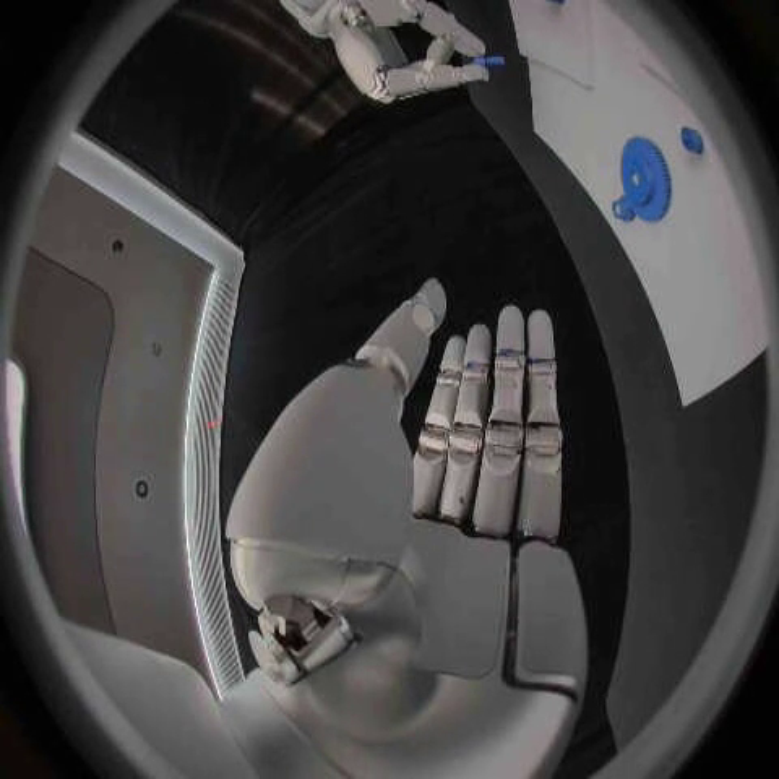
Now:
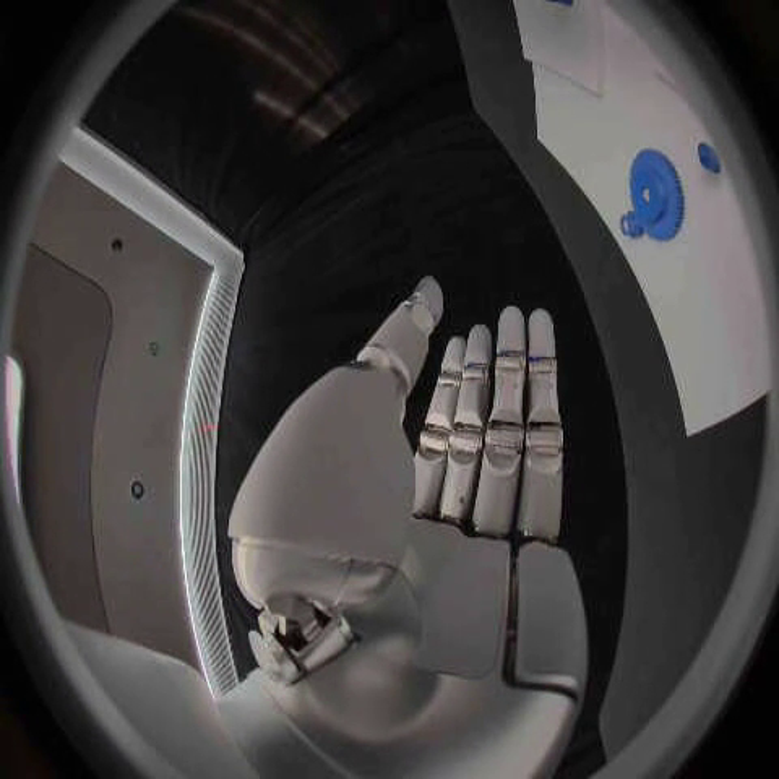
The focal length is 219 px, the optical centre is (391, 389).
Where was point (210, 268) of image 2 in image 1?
[210, 268]
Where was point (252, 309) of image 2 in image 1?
[253, 307]
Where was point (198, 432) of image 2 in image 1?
[201, 430]
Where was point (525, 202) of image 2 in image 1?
[523, 195]
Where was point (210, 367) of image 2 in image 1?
[212, 366]
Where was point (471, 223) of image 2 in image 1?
[470, 217]
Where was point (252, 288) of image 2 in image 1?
[252, 286]
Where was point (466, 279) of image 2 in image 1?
[466, 273]
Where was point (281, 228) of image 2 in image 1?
[281, 226]
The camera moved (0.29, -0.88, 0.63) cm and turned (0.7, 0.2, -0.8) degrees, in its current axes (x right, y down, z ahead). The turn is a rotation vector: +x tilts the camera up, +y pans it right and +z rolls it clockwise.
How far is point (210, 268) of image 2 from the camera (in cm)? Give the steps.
Match in image 1: (210, 268)
Lens distortion: too large to triangulate
Estimated depth ≈ 117.3 cm
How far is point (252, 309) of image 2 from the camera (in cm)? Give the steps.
Match in image 1: (253, 307)
Lens distortion: too large to triangulate
Estimated depth ≈ 123.6 cm
